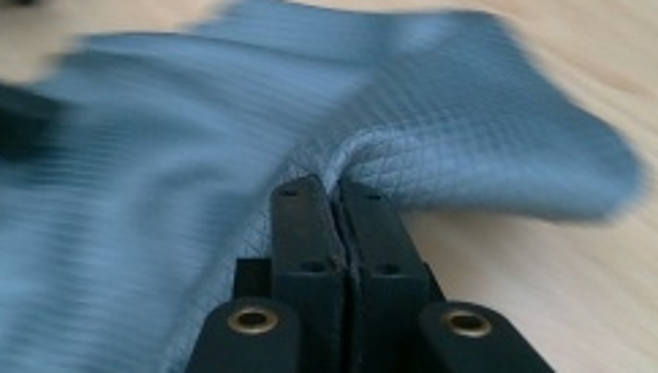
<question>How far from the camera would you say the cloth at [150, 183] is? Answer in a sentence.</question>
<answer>Measured from the camera, the cloth at [150, 183] is 16.9 centimetres away.</answer>
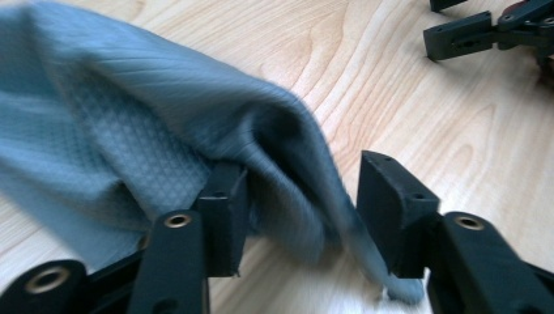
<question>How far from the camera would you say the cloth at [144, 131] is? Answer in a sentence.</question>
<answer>Measured from the camera, the cloth at [144, 131] is 8.3 centimetres away.</answer>
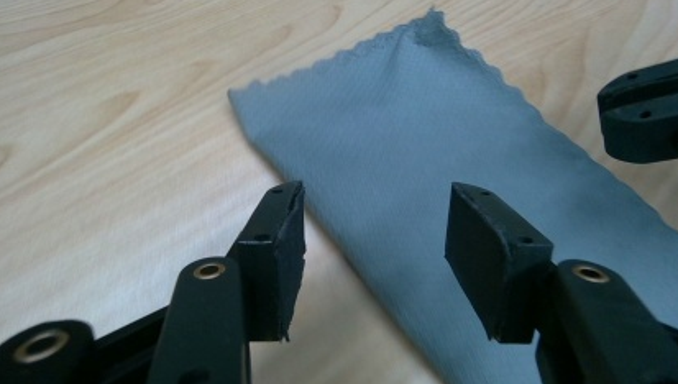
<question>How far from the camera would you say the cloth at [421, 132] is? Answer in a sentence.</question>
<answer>Measured from the camera, the cloth at [421, 132] is 16.5 centimetres away.</answer>
